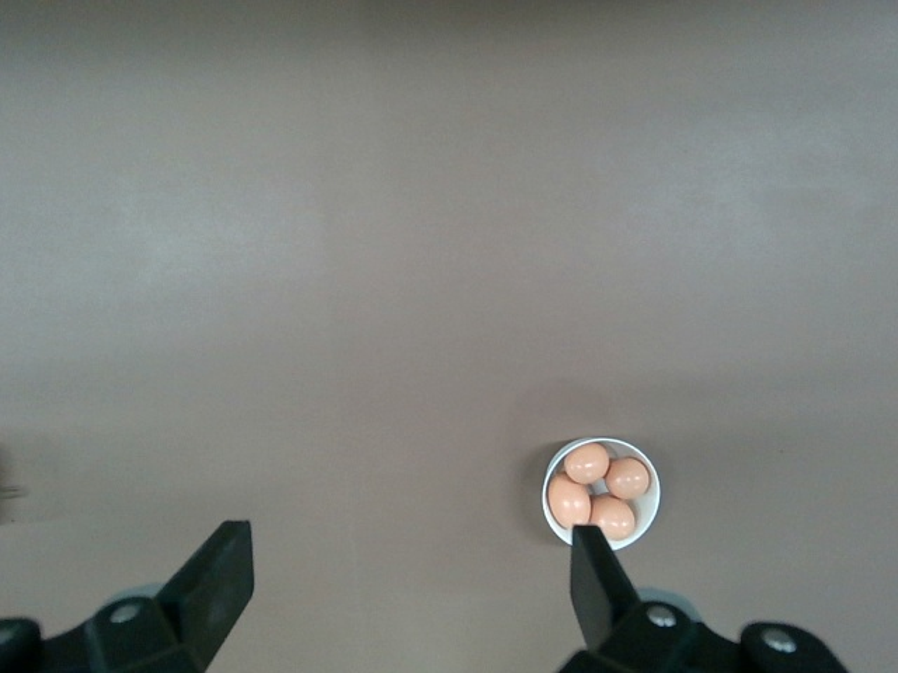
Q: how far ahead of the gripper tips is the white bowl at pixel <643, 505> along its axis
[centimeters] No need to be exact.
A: About 37 centimeters.
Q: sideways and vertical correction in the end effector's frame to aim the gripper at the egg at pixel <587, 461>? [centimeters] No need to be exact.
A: To center the egg at pixel <587, 461> on the tool axis, the gripper moves 15 centimeters to the right and 10 centimeters down.
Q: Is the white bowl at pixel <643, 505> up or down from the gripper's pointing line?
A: For pointing at the white bowl at pixel <643, 505>, the required vertical shift in the gripper's frame is down.
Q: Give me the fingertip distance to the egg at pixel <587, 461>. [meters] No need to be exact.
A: The fingertips are 0.40 meters from the egg at pixel <587, 461>.
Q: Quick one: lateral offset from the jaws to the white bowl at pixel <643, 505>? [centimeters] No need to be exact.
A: That's 21 centimeters to the right.
